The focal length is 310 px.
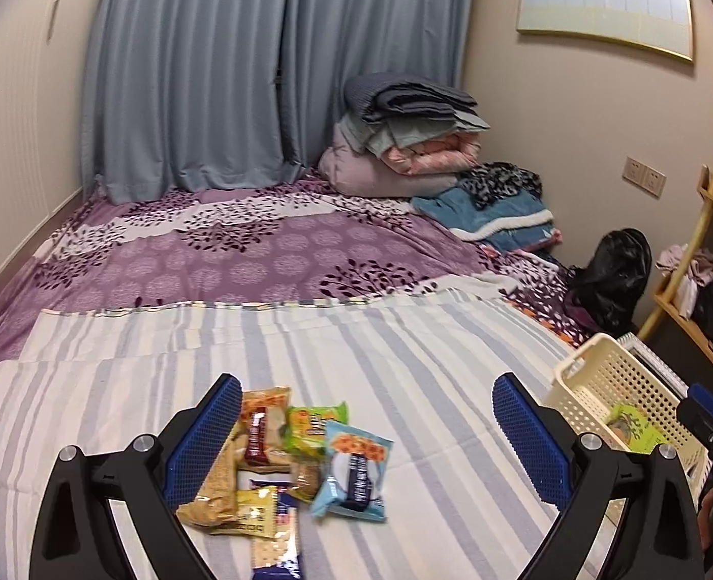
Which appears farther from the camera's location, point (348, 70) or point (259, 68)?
point (348, 70)

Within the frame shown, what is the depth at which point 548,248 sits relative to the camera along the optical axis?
3.701 ft

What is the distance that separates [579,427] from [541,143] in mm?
1247

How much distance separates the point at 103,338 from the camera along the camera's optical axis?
479 mm

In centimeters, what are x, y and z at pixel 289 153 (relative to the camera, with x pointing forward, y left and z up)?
(128.1, 29.9, 60.3)

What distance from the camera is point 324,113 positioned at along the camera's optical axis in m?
1.31

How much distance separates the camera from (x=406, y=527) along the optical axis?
0.814 feet

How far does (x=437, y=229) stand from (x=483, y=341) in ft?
2.21

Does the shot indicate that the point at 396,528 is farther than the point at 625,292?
No

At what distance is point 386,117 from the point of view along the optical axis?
1.06 m

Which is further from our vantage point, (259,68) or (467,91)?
(467,91)

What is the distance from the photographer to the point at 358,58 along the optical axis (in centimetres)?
123.3

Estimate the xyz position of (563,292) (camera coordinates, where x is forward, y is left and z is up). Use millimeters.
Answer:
(875, -683, -9)

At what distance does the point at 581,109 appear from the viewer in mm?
838

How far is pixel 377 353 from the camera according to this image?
1.587ft

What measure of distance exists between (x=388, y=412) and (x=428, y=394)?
6.7cm

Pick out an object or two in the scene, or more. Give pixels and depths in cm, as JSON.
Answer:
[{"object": "light blue pack", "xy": [353, 470], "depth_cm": 27.0}, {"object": "dark blue bar", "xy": [277, 551], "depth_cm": 20.4}, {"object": "bed", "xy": [419, 343], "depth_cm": 51.7}]

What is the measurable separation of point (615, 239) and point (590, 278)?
16.8 centimetres
